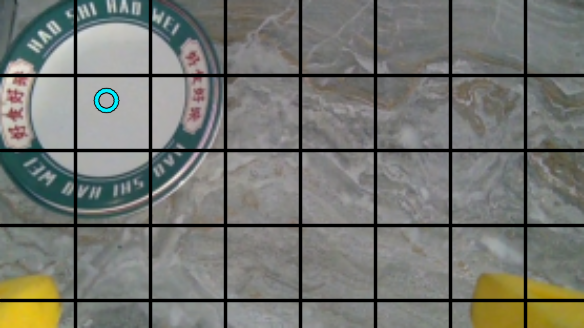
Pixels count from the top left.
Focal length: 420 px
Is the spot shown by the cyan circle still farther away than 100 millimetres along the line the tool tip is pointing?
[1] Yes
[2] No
1
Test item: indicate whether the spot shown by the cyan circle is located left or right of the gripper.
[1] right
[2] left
2
